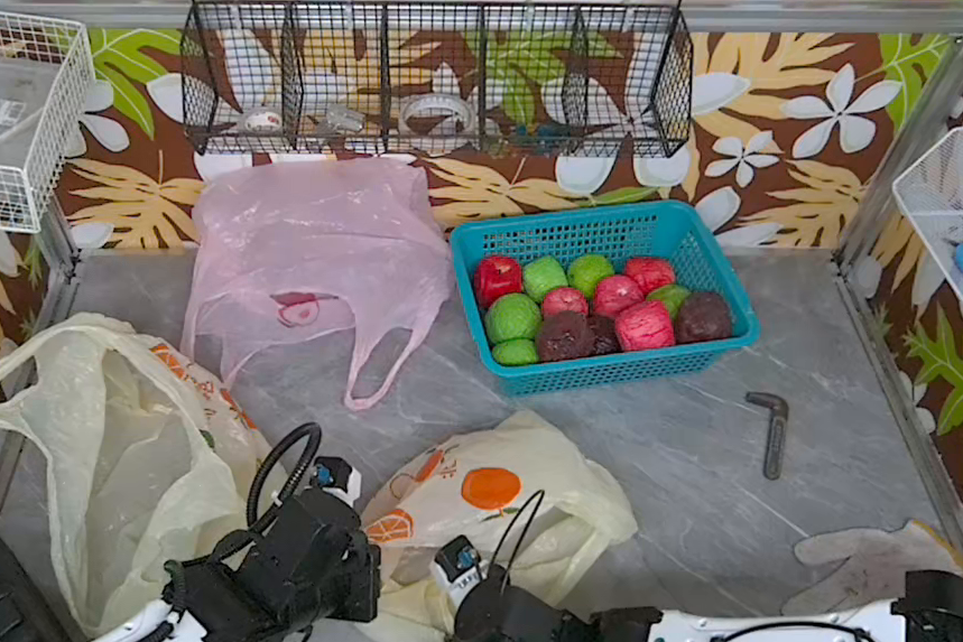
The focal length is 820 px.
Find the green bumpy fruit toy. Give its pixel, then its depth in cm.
(544, 276), 111.9 cm
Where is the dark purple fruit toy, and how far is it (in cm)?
(567, 334), 99.3 cm
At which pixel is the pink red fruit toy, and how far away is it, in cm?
(563, 298), 108.9 cm
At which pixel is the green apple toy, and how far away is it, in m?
(586, 271), 1.133 m
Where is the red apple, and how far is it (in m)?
(494, 275), 1.112 m
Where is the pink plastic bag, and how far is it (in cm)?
(373, 236), 109.6 cm
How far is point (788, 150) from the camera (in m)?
1.129
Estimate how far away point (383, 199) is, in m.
1.072
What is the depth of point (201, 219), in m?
1.093
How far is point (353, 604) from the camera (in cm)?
74.9
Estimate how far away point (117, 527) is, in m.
0.935
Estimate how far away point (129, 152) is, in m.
1.126
